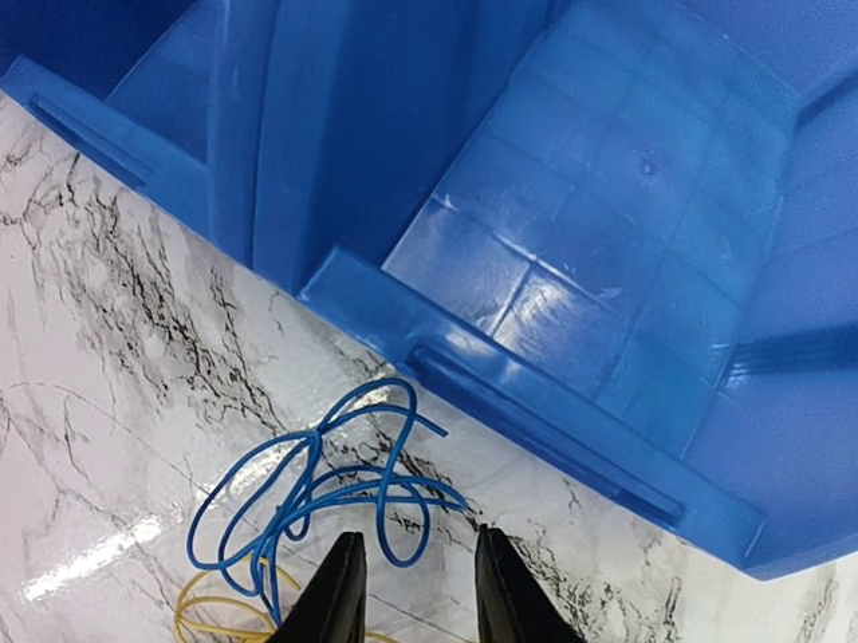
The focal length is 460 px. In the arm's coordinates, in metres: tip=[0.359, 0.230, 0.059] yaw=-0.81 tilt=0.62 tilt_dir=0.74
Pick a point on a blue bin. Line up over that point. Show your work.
Blue bin: pixel (553, 201)
Where the gripper would land: (419, 504)
Error right in the image ≈ 0.048 m
Error up in the image ≈ 0.100 m
Image right, in the arm's axes = (cos(yaw), sin(yaw)) = (cos(-0.81), sin(-0.81)) = (0.689, -0.724)
Image up, in the arm's axes = (-sin(yaw), cos(yaw)) = (0.724, 0.689)
Move = error right × image right + error up × image up = 0.048 × (0.689, -0.724) + 0.100 × (0.724, 0.689) = (0.105, 0.034) m
Goal = tip + move = (0.359, 0.230) + (0.105, 0.034) = (0.464, 0.264) m
Distance to move = √(0.105² + 0.034²) = 0.110 m
Already lined up (within 0.02 m)? 0.110 ≥ 0.02, so no
